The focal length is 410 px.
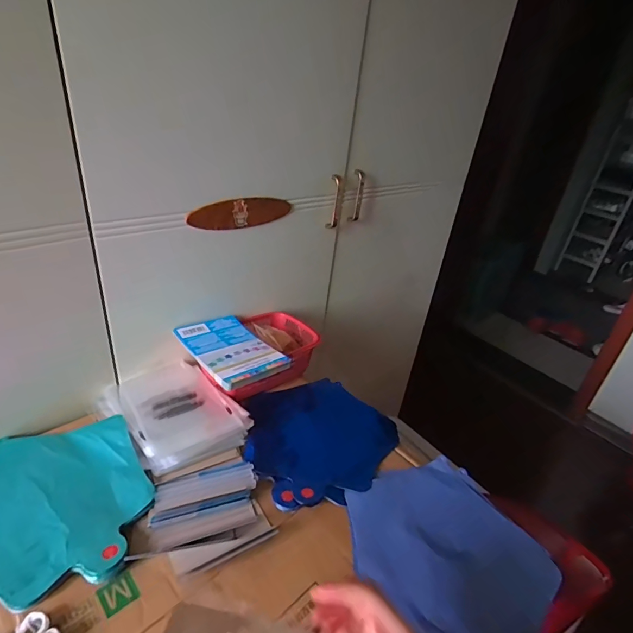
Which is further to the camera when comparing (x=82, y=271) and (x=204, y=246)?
(x=204, y=246)

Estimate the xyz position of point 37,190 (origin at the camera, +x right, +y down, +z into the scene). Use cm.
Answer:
(-45.2, -20.5, 66.6)

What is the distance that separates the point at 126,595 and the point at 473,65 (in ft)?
4.196

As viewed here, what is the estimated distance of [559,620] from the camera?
26.21 inches

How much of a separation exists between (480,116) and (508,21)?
0.669 feet

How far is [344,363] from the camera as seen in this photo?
1.675 m

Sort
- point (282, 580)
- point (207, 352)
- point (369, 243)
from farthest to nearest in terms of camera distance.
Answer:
1. point (369, 243)
2. point (207, 352)
3. point (282, 580)

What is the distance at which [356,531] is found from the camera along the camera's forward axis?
1.689 ft

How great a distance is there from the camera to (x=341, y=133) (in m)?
0.791

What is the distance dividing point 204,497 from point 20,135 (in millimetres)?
607

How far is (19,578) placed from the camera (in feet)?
1.371

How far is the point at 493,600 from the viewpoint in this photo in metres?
0.469

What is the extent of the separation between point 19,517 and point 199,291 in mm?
417

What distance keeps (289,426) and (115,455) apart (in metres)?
0.270

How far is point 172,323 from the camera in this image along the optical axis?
2.414 ft

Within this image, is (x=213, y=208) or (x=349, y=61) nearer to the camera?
(x=213, y=208)

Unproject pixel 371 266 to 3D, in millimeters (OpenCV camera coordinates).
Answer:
(198, -180, 1475)

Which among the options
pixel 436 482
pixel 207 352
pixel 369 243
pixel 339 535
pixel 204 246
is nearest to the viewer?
pixel 339 535

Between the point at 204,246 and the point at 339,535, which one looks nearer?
the point at 339,535

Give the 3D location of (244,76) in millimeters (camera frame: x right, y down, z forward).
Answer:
(-143, -477, 816)

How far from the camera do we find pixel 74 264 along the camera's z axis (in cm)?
63.5

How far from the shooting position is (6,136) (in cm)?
62.3

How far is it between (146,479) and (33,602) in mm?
154
